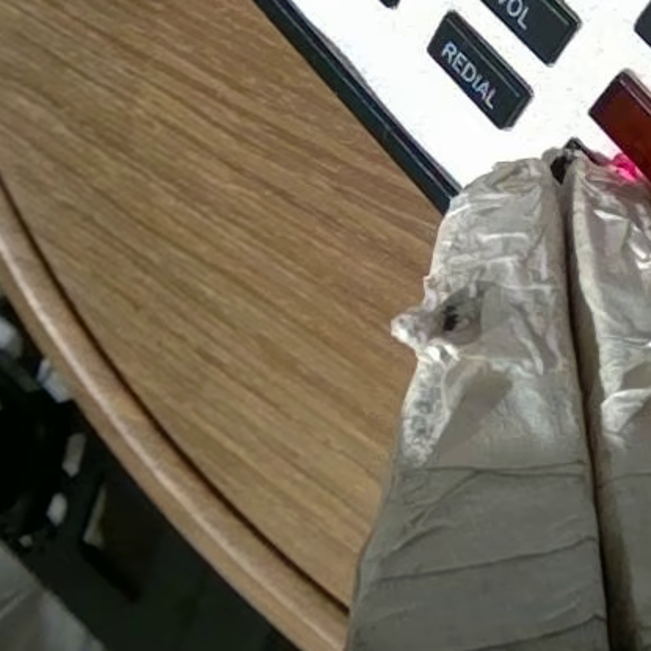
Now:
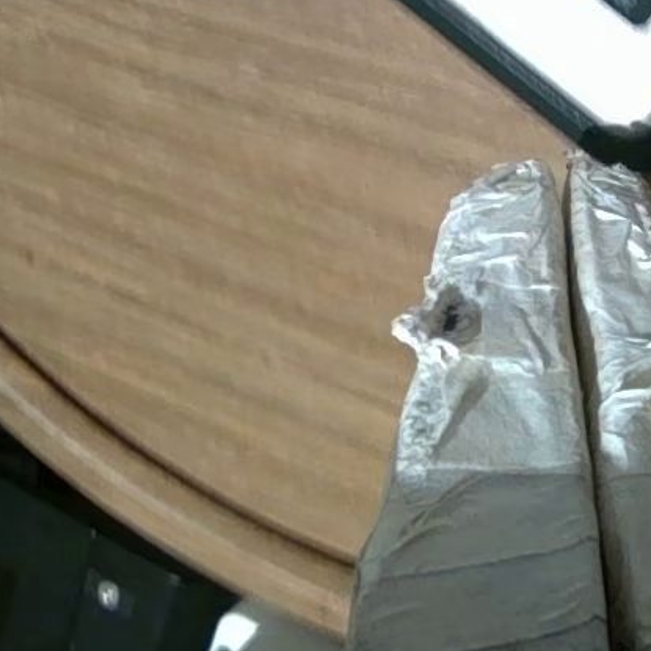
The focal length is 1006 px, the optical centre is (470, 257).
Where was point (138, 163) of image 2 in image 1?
[226, 247]
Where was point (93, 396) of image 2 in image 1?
[182, 442]
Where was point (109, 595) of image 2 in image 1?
hidden
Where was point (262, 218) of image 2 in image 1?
[327, 322]
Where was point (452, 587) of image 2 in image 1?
on the gripper
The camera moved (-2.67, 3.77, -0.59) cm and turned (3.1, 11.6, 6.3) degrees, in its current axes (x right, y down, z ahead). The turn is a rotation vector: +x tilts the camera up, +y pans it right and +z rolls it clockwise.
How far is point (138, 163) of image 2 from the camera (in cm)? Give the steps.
Match in image 1: (226, 247)
Lens distortion: small
Without the rotation = (226, 247) rotated by (-3.1, -11.6, -6.3) degrees = (-1, 344)
Disparity in y = 344 - 163 = 181 px
Pixels from centre = 344 - 257 = 87 px
Depth = (focal length * move down - pixels from centre * move ahead) / disparity = (1006 * 3.77 - 87 * (-0.59)) / 181 = (3792.62 - (-51.33)) / 181 = 3843.95 / 181 = 21.2 cm
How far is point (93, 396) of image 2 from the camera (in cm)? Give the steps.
Match in image 1: (182, 442)
Lens distortion: small
Without the rotation = (182, 442) rotated by (-3.1, -11.6, -6.3) degrees = (-32, 562)
Disparity in y = 562 - 396 = 166 px
Pixels from centre = 562 - 257 = 305 px
Depth = (focal length * move down - pixels from centre * move ahead) / disparity = (1006 * 3.77 - 305 * (-0.59)) / 166 = (3792.62 - (-179.95)) / 166 = 3972.57 / 166 = 23.9 cm
